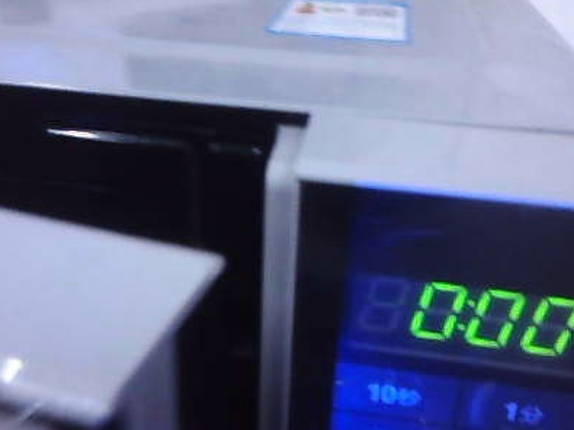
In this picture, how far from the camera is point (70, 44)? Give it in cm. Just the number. 18.9
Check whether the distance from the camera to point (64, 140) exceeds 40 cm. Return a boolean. false
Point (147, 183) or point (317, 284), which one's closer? point (317, 284)
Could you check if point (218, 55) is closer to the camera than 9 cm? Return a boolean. false
